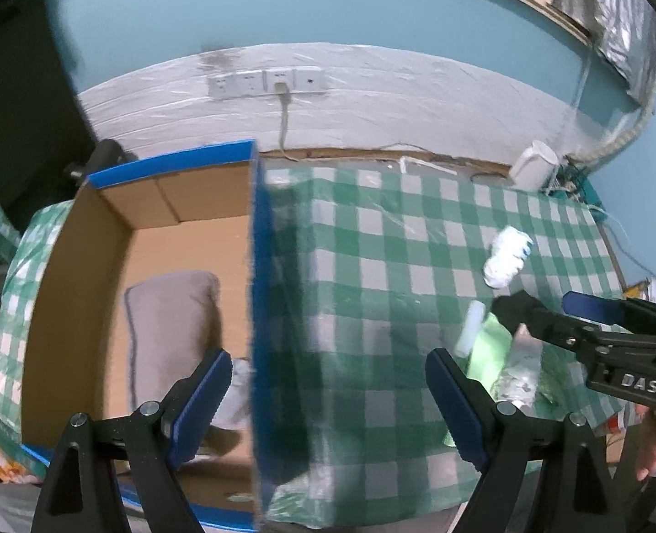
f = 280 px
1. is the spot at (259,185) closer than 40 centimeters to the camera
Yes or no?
Yes.
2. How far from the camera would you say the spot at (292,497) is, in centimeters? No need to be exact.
18 centimeters.
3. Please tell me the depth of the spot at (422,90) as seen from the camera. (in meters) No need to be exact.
0.70 meters.
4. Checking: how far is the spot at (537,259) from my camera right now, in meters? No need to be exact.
0.35 meters.
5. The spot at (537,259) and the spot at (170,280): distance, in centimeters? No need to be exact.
50 centimeters.
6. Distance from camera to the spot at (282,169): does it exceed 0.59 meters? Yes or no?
No.
